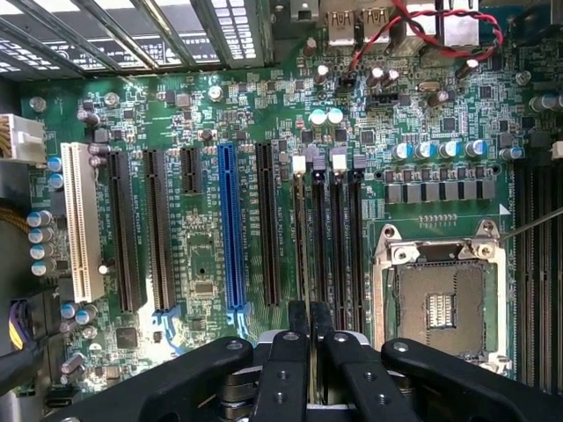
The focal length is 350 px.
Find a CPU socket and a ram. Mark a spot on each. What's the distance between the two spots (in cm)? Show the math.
CPU socket: at (437, 304), depth: about 19.9 cm
Ram: at (302, 242), depth: about 19.6 cm
Gap across the image: about 8.7 cm
Depth gap = 19.9 - 19.6 = 0.3 cm
Straight-line distance = sqrt(gap across the image^2 + depth gap^2) = sqrt(8.7^2 + 0.3^2) = 8.7 cm
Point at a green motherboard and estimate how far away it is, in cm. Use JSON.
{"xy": [198, 255], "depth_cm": 20.0}
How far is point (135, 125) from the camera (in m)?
0.195
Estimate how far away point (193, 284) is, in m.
0.201
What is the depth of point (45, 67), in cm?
17.7
